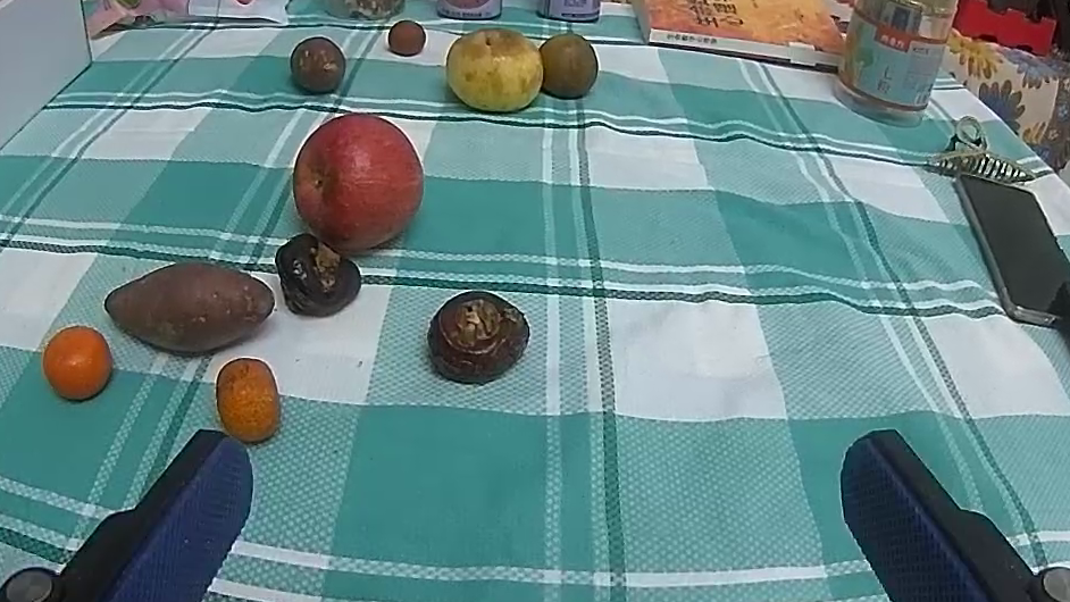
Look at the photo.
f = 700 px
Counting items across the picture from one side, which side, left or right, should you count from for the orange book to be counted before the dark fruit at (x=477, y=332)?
right
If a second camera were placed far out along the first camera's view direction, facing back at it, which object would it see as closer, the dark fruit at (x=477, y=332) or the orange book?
the orange book
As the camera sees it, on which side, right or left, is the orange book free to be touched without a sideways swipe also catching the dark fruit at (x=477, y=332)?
right
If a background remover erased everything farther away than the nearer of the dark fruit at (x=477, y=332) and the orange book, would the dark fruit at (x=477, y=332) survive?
yes
